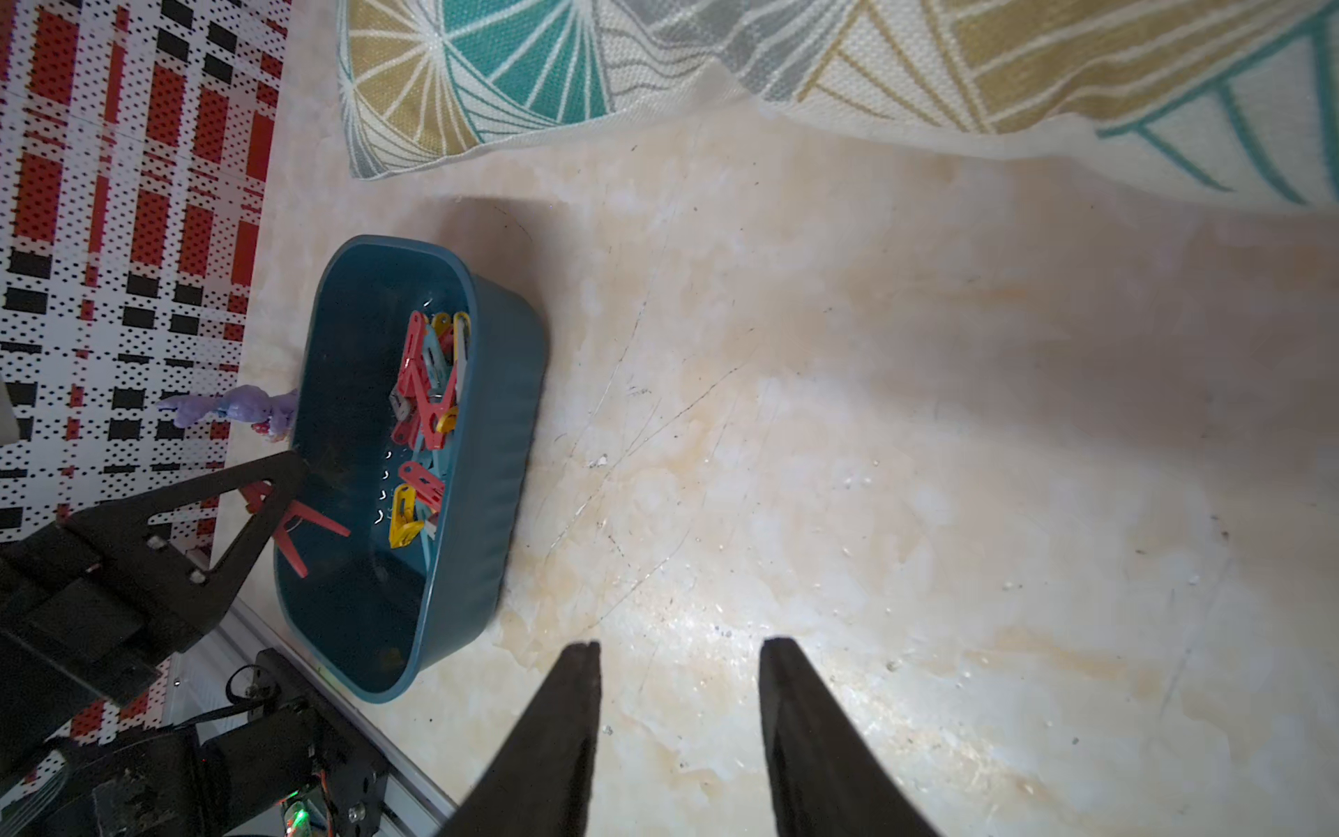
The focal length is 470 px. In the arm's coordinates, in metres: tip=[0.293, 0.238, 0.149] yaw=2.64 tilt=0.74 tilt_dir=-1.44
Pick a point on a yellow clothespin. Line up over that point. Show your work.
Yellow clothespin: at (406, 527)
Spot straight below the gripper: (826, 565)
Gap right in the image ≈ -0.277 m
Gap up in the image ≈ 0.001 m
Image right, in the arm's axes = (cos(yaw), sin(yaw)) = (cos(2.64), sin(2.64)) = (-0.877, 0.481)
Image up, in the arm's axes = (-sin(yaw), cos(yaw)) = (-0.481, -0.877)
Move = gap right × image right + gap up × image up = -0.277 × (-0.877, 0.481) + 0.001 × (-0.481, -0.877) = (0.242, -0.134) m
New position = tip + move = (0.293, 0.238) + (0.242, -0.134) = (0.535, 0.104) m
Length of the move = √(0.242² + (-0.134)²) = 0.277 m
Lined up before the move (within 0.02 m)? 0.277 ≥ 0.02, so no
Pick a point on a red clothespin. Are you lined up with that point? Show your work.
Red clothespin: at (253, 492)
Spot straight below the gripper: (826, 565)
Gap right in the image ≈ -0.266 m
Gap up in the image ≈ 0.026 m
Image right, in the arm's axes = (cos(yaw), sin(yaw)) = (cos(2.64), sin(2.64)) = (-0.877, 0.481)
Image up, in the arm's axes = (-sin(yaw), cos(yaw)) = (-0.481, -0.877)
Move = gap right × image right + gap up × image up = -0.266 × (-0.877, 0.481) + 0.026 × (-0.481, -0.877) = (0.221, -0.151) m
New position = tip + move = (0.293, 0.238) + (0.221, -0.151) = (0.514, 0.087) m
Length of the move = √(0.221² + (-0.151)²) = 0.268 m
Lined up (within 0.02 m)? 0.268 ≥ 0.02, so no
